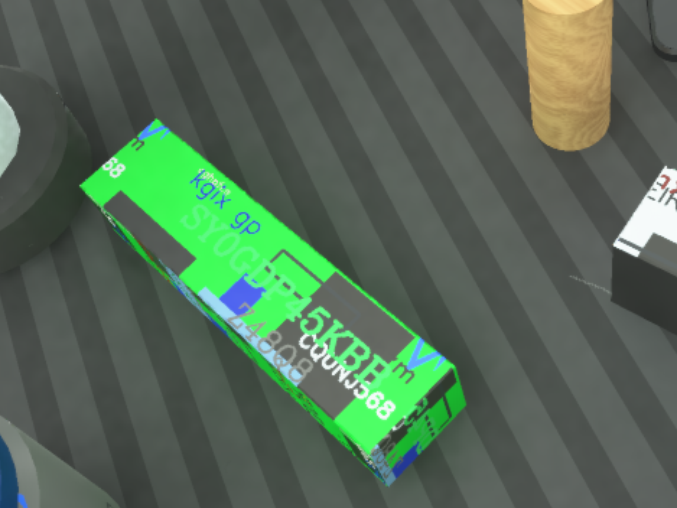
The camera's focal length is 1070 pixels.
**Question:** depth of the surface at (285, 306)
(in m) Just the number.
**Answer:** 0.404

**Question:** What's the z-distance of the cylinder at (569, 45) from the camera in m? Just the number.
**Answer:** 0.397

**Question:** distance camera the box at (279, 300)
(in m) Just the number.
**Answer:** 0.406

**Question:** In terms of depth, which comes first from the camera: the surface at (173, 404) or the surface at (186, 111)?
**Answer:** surface at (173, 404)

